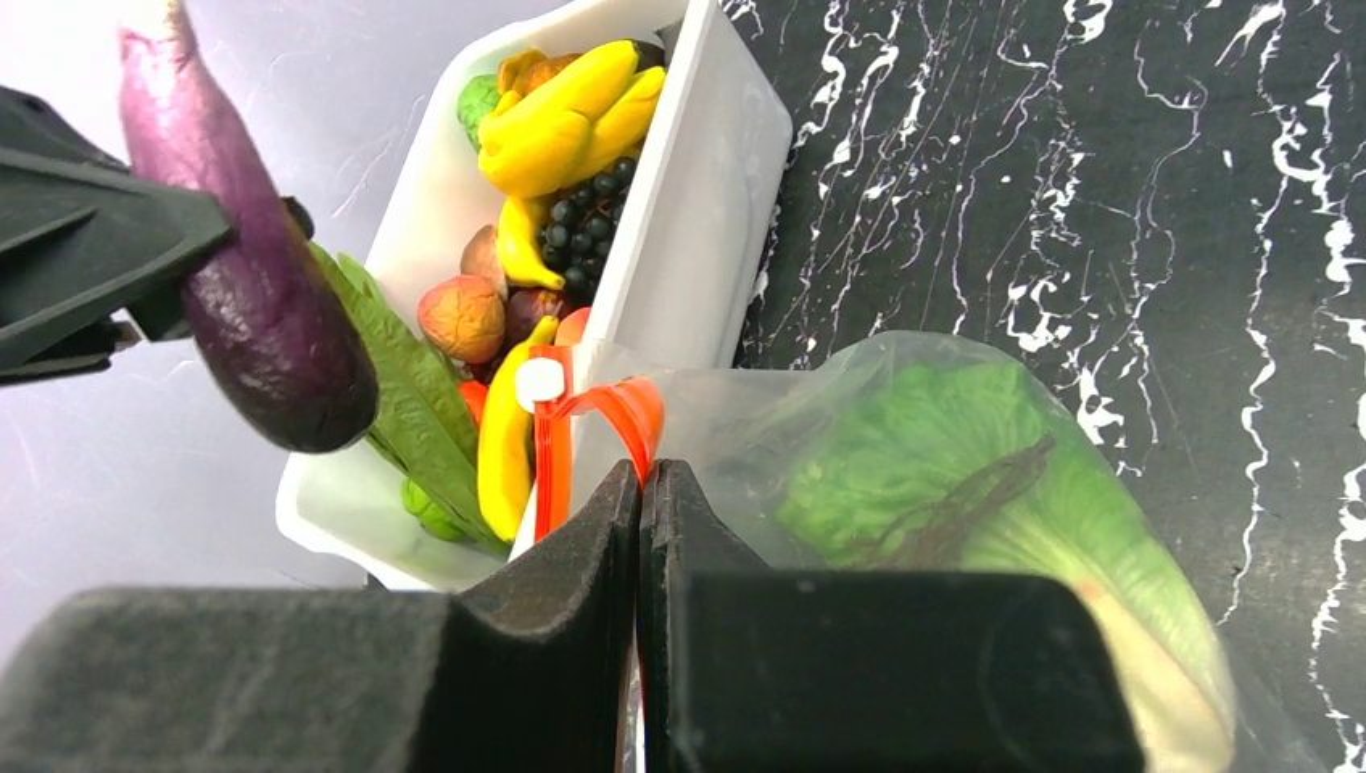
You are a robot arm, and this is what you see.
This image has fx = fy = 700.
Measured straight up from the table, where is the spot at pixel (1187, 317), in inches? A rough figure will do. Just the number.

0

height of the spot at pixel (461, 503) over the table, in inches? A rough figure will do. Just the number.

3

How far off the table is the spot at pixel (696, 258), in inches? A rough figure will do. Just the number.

3

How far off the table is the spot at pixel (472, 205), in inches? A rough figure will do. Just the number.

4

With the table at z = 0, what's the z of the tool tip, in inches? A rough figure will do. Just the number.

10

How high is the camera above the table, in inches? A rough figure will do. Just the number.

14

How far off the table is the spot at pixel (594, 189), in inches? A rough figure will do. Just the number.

3

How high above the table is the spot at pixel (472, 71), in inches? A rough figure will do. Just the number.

6

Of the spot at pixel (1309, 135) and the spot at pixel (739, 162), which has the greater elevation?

spot at pixel (739, 162)

